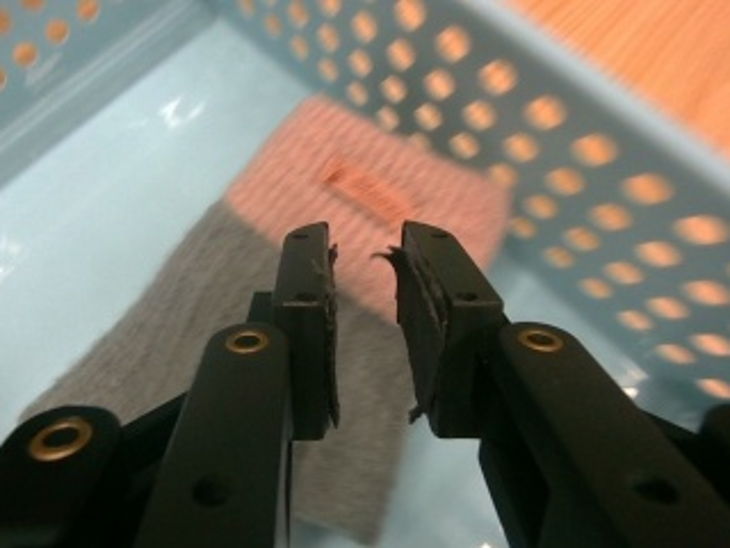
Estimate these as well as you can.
Estimate depth: pixel (101, 279). Answer in cm. Digits only.
Answer: 18.2
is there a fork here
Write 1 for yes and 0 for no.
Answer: 0
How far does pixel (370, 240) sit from pixel (573, 371), in cm? Digits only.
Answer: 11.1
Is a grey cloth in the frame? Write 1 for yes and 0 for no.
Answer: 1
